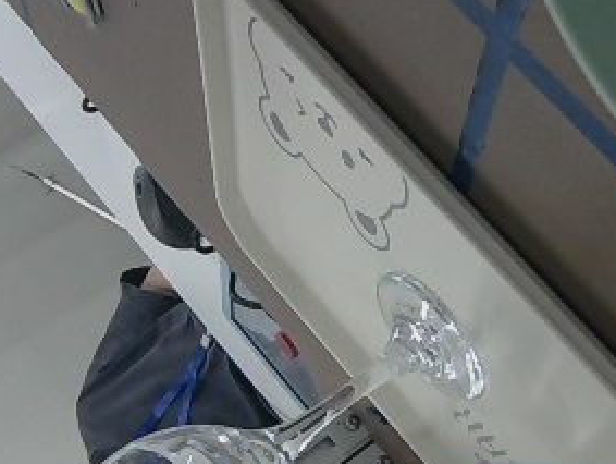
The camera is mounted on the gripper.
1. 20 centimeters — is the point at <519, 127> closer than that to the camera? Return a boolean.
False
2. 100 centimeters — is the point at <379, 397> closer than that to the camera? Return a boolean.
True
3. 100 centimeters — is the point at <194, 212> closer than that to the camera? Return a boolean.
True
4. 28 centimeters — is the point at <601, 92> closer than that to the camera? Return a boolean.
True
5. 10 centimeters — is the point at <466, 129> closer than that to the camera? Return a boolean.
False
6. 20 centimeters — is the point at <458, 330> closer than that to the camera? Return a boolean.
False
